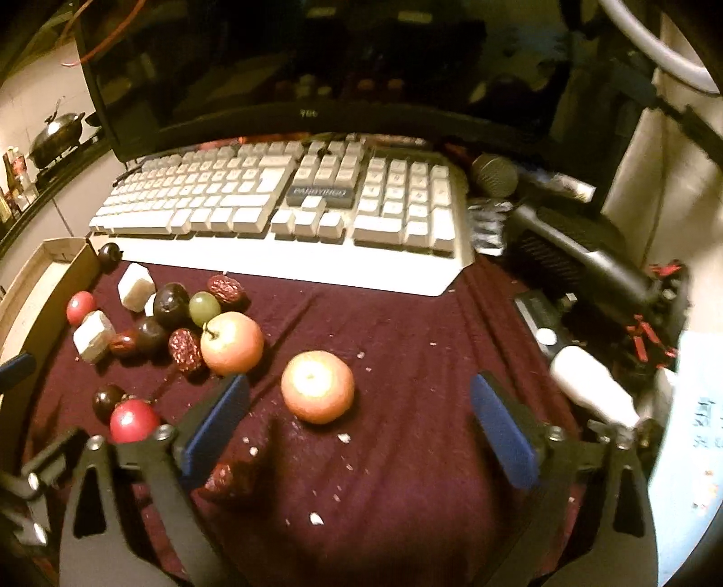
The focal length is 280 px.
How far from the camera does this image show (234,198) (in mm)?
208

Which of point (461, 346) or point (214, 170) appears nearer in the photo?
point (461, 346)

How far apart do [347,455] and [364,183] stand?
0.634 feet

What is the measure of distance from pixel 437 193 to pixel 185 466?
0.23 meters

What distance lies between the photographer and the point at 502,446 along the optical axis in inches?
2.98

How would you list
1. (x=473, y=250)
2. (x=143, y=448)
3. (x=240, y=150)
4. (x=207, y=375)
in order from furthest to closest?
(x=240, y=150), (x=473, y=250), (x=207, y=375), (x=143, y=448)

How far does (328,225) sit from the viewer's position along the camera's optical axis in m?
0.19

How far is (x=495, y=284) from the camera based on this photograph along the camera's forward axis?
17.3 centimetres

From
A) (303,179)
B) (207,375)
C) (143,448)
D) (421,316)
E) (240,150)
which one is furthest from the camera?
(240,150)

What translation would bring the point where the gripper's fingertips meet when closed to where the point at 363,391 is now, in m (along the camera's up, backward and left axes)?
(-0.011, -0.006, -0.001)

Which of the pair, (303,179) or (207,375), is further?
(303,179)

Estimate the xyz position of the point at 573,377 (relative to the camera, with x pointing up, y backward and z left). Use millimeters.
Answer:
(-43, -112, -116)

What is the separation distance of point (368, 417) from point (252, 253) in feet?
0.47

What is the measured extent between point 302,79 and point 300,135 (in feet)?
0.22

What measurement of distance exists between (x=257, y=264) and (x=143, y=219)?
151 mm

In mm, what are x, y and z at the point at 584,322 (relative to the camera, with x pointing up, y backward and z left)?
(-17, -145, -156)

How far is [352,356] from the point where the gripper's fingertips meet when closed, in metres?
0.02

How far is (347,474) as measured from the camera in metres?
0.11

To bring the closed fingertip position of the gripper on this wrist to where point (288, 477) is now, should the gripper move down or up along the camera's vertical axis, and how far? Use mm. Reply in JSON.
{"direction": "down", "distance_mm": 47}

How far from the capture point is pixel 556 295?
0.15 metres

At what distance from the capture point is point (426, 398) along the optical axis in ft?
0.43

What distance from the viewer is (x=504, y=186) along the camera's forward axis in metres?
0.24

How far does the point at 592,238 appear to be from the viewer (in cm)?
12.8

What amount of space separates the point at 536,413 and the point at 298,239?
195mm

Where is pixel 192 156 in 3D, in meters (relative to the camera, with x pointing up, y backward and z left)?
(0.164, -0.251, 0.194)

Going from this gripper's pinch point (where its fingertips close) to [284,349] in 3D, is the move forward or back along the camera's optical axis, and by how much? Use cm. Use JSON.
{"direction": "forward", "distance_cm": 2.2}

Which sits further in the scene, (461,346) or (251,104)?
(251,104)
